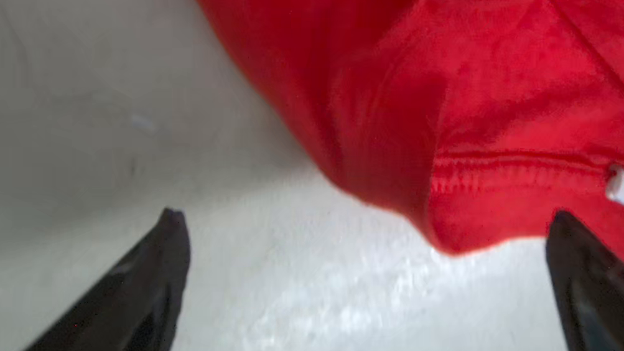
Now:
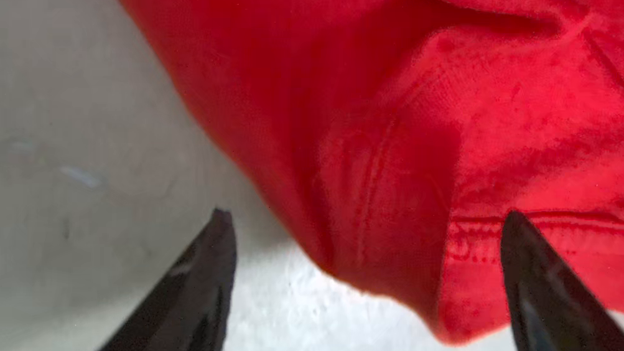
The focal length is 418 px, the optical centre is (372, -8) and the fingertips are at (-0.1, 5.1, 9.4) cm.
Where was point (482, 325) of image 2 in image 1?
[470, 244]
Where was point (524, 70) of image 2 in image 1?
[500, 29]
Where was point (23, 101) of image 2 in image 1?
[102, 60]
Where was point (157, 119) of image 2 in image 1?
[206, 75]
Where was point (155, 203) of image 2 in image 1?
[203, 143]
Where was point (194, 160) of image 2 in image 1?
[234, 108]
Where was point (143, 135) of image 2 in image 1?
[195, 87]
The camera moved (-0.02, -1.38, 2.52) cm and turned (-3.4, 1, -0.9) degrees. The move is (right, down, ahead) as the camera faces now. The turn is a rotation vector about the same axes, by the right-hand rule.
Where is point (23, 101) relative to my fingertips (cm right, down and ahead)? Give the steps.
Match in image 1: (102, 60)
Lens distortion: small
Without the rotation = (102, 60) rotated by (3.4, -1, 0.9) degrees = (93, 31)
Shift in x = 93 - 23 = 70 px
Pixels from centre = 93 - 372 = -279 px
Depth = (focal length * move right - pixels from centre * move ahead) / shift = (418 * (-0.02) - (-279) * 2.52) / 70 = (-8.36 - (-703.08)) / 70 = 694.72 / 70 = 9.9 cm
Right of the camera ~ -8.3 cm
Down from the camera ~ 2.4 cm
Offset = (right, down, depth) - fingertips = (-8.3, 2.4, 9.9) - (-0.1, 5.1, 9.4) = (-8.2, -2.7, 0.5) cm
Would the fingertips close on that exact spot? no
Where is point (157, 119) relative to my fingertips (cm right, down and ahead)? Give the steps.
Match in image 1: (206, 75)
Lens distortion: small
Without the rotation = (206, 75) rotated by (3.4, -1, 0.9) degrees = (198, 47)
Shift in y = 47 - 119 = -72 px
Pixels from centre = 47 - (-8) = 55 px
Depth = (focal length * move down - pixels from centre * move ahead) / shift = (418 * (-1.38) - 55 * 2.52) / (-72) = (-576.84 - 138.6) / (-72) = -715.44 / (-72) = 9.9 cm
Right of the camera ~ -5.1 cm
Down from the camera ~ 2.8 cm
Offset = (right, down, depth) - fingertips = (-5.1, 2.8, 9.9) - (-0.1, 5.1, 9.4) = (-5.0, -2.3, 0.5) cm
Would the fingertips close on that exact spot? no
